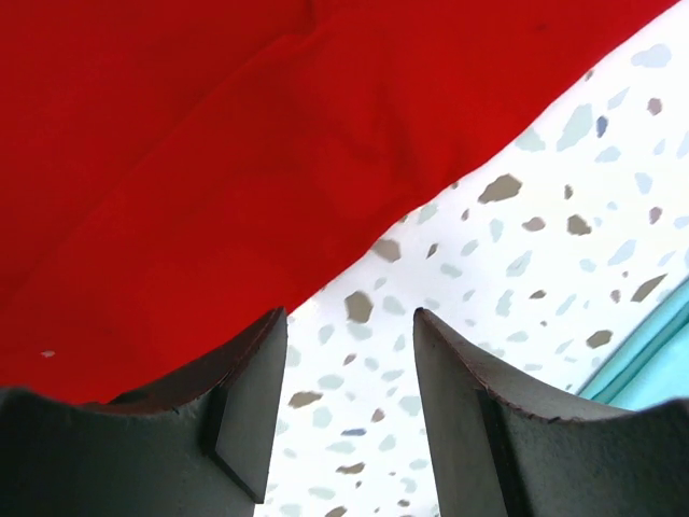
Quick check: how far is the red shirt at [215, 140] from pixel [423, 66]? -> Around 10.0 cm, point to point.
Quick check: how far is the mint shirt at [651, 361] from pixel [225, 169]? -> Around 29.5 cm, point to point.
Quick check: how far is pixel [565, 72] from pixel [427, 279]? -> Around 12.7 cm, point to point.
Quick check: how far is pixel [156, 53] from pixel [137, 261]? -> Around 9.4 cm, point to point.
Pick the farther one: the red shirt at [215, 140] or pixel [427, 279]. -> Pixel [427, 279] is the farther one.
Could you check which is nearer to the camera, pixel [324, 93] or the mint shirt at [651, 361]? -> The nearer one is pixel [324, 93].
